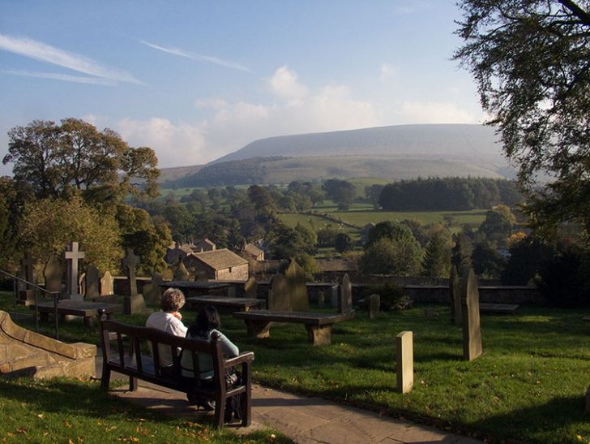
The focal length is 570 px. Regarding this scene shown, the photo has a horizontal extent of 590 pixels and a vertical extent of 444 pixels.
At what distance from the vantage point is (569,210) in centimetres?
1559

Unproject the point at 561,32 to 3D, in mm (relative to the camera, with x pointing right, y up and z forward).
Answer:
(6748, 4807, 14516)

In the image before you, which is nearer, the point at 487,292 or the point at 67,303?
the point at 67,303

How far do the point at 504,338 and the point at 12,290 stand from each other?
62.1ft

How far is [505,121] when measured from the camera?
16.0 meters

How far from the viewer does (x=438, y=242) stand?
61.3 meters

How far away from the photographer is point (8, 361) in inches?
285

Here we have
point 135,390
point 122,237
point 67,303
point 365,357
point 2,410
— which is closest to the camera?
point 2,410

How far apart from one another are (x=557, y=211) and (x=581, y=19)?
16.4 ft

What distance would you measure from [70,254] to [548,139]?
44.1ft

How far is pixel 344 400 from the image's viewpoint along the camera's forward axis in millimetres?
7324

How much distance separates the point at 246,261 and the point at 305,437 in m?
56.1

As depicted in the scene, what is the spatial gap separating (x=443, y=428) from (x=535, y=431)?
37.1 inches

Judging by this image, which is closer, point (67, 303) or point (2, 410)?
point (2, 410)

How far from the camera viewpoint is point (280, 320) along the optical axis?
10617 millimetres

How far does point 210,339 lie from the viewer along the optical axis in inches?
244

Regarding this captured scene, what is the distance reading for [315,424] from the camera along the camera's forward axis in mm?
6449

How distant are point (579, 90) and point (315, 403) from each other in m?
11.6

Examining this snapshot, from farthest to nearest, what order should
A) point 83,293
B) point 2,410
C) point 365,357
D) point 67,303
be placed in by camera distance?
point 83,293 > point 67,303 > point 365,357 > point 2,410

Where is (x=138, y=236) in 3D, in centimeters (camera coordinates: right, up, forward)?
(-1045, -98, 3834)

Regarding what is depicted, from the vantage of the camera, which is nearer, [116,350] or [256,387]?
[256,387]

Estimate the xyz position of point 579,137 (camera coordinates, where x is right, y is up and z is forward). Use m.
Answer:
(7.65, 2.26, 15.38)

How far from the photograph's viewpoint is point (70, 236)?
1075 inches
